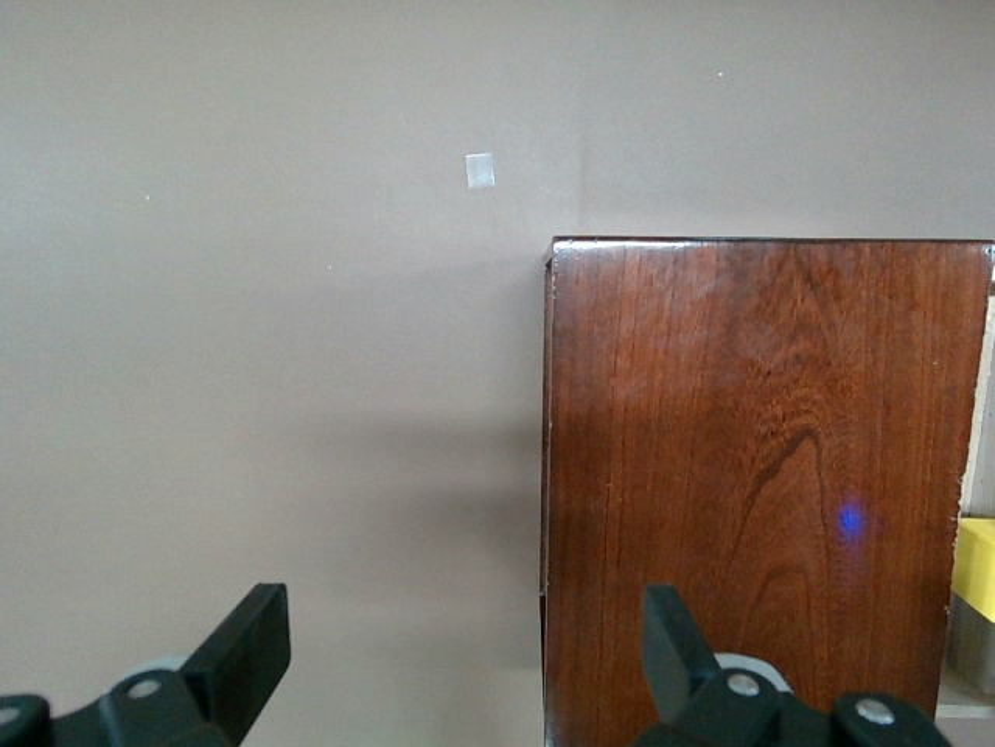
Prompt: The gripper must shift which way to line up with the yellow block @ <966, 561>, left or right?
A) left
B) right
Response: B)

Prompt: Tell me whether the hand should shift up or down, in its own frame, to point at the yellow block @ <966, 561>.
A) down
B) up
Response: A)

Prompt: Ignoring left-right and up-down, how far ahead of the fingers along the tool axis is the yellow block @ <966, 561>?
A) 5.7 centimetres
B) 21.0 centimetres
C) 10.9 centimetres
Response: B)

